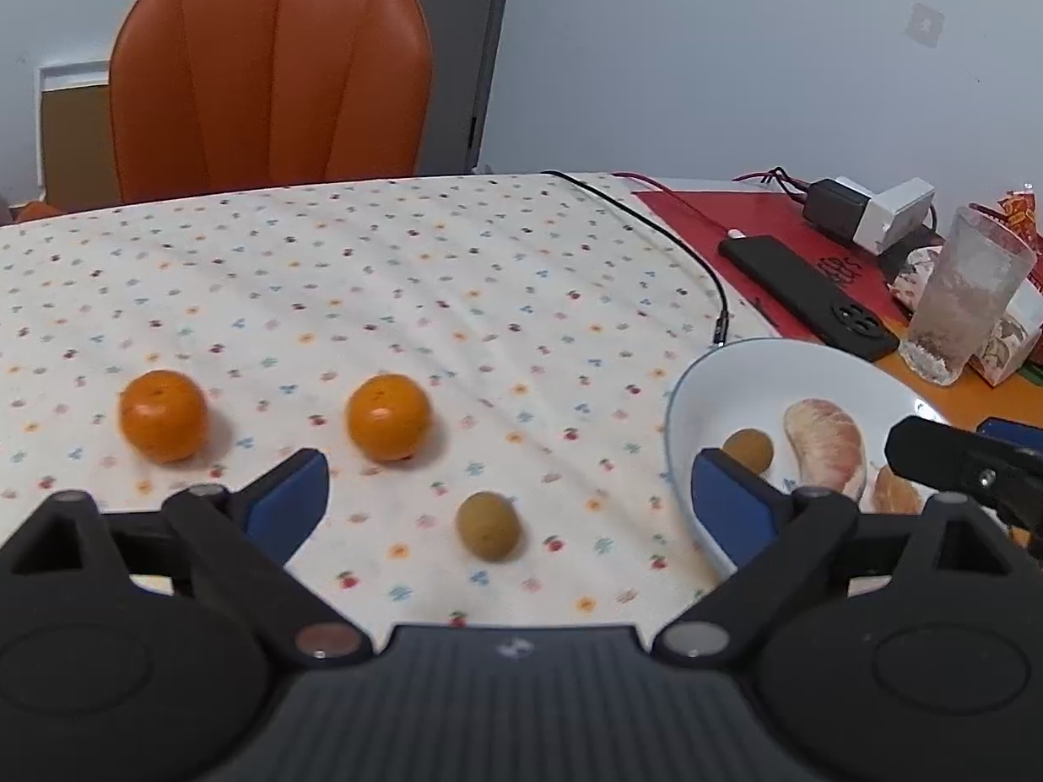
Input: Would a 50 millimeters slot accommodate the small brown fruit widthwise?
A. Yes
B. No
Output: A
Input: Depth reading at the orange chair?
A. 855 millimeters
B. 1765 millimeters
Output: A
Input: Could you estimate how far the small brown fruit is from the camera?
A. 31 millimeters
B. 122 millimeters
C. 62 millimeters
D. 240 millimeters
Output: D
